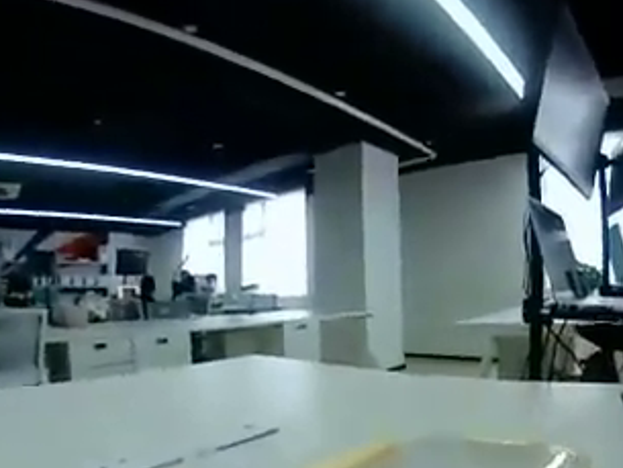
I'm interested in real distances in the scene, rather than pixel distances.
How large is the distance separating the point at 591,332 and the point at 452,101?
3.968 meters

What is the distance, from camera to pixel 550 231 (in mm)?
909

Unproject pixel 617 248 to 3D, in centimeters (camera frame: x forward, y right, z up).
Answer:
(130.5, 112.3, -2.6)

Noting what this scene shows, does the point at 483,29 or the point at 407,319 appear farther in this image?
the point at 407,319

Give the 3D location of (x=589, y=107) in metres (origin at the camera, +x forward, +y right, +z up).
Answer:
(0.925, 0.700, 0.359)

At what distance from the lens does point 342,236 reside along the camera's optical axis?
4.557 metres

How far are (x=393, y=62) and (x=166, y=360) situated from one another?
2.782 meters

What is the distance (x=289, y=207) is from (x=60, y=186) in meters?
3.479

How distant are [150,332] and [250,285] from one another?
397.4 cm

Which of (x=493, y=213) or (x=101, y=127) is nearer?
(x=101, y=127)

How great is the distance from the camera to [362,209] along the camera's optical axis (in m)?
4.423

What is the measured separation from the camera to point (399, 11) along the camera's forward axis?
2685 mm

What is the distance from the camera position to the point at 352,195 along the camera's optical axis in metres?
4.528

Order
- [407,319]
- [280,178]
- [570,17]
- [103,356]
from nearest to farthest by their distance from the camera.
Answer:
[570,17], [103,356], [407,319], [280,178]

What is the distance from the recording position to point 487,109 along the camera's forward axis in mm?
3998

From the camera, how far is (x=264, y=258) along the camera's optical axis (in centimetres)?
627.7

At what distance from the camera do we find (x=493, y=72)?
10.994 ft

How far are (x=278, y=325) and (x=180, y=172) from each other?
3259mm

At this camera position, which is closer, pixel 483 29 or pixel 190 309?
pixel 483 29

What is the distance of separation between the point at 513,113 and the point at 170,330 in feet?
12.190

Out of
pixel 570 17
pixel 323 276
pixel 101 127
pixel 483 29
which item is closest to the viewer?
pixel 570 17

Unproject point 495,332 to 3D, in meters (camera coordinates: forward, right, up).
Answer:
(2.149, 0.993, -0.529)

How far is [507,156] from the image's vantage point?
15.669 ft
